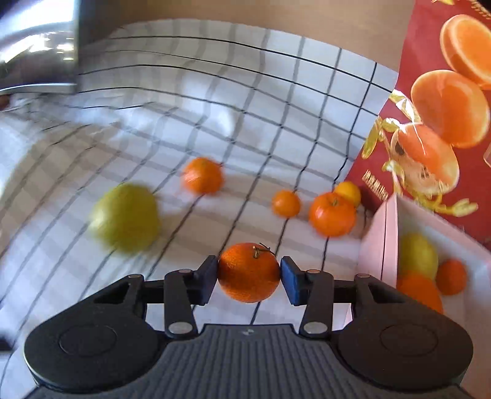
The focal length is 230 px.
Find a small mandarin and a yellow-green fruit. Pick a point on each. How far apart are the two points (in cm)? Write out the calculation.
Small mandarin: at (285, 204), depth: about 22.8 cm
Yellow-green fruit: at (125, 220), depth: about 15.5 cm
Offset across the image: about 13.0 cm
Depth offset = 22.8 - 15.5 = 7.3 cm
Distance = sqrt(offset across the image^2 + depth offset^2) = sqrt(13.0^2 + 7.3^2) = 14.9 cm
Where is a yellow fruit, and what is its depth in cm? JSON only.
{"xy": [348, 190], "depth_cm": 23.8}
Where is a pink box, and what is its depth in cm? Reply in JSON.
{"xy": [380, 262], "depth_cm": 16.0}
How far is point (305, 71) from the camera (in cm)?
25.0
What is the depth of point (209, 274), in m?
0.11
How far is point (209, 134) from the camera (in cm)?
26.3
